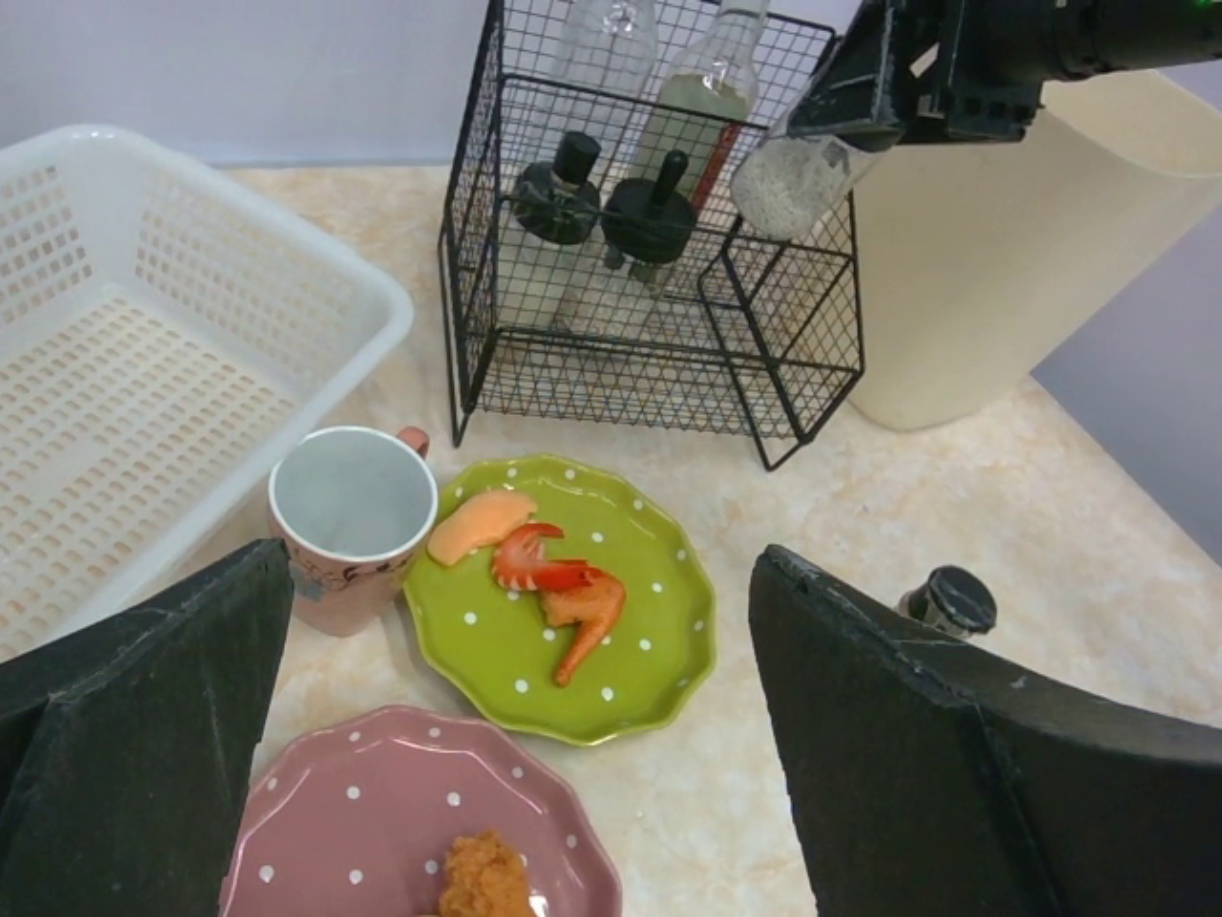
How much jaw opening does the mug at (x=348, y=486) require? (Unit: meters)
0.074 m

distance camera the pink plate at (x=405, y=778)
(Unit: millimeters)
414 mm

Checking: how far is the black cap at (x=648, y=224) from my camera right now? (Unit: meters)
0.532 m

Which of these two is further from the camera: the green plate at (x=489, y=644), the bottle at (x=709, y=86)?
the bottle

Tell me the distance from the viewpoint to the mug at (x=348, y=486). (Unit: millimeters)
445 mm

